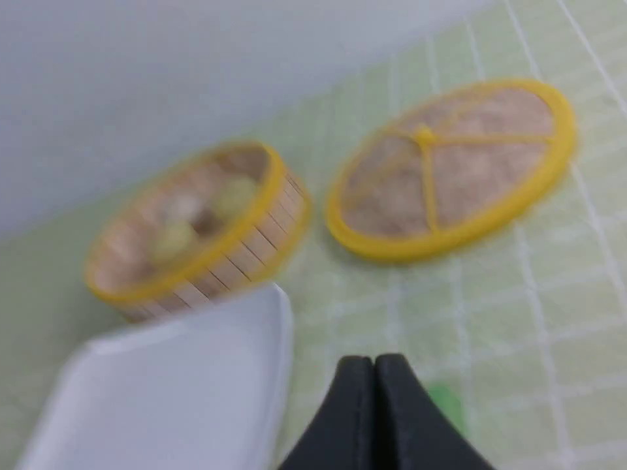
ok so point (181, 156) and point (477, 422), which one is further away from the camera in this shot point (181, 156)
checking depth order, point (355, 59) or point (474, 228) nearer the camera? point (474, 228)
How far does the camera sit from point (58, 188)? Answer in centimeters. 95.0 cm
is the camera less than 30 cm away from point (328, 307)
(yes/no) no
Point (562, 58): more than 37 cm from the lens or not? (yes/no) yes
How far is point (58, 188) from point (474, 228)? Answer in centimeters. 73.9 cm
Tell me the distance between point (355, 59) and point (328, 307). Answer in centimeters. 40.6 cm
